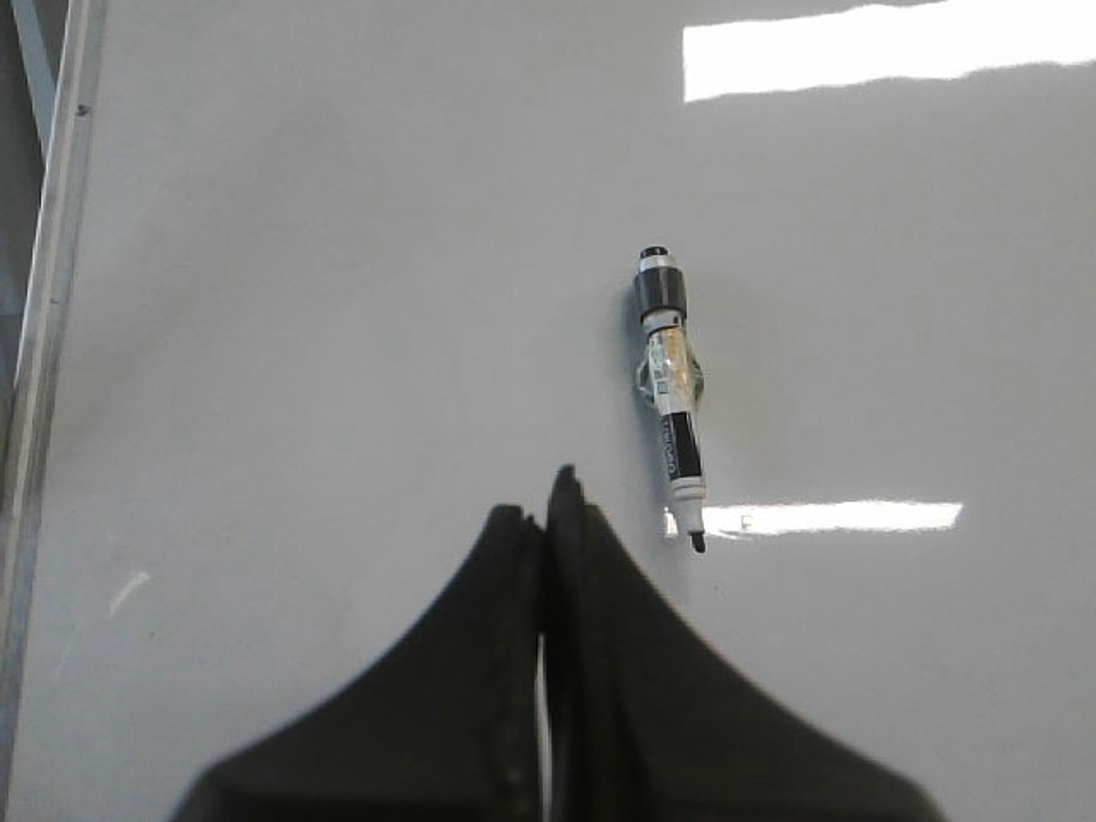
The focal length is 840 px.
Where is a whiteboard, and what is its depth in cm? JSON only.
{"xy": [310, 309], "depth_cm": 41.0}
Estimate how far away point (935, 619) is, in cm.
35.6
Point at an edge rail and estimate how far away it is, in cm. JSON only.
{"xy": [50, 291], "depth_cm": 41.5}
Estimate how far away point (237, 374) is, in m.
0.404
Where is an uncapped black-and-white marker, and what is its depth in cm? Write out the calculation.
Position in the image: (672, 394)
Edges: (667, 250), (671, 498)
Apparent size = sqrt((671 - 667)**2 + (498 - 250)**2) = 248 px
Real size ~ 11.2 cm
Distance from the camera = focal length * real size / apparent size = 840 * 11.2 / 248 = 37.9 cm
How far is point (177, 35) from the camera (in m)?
0.449
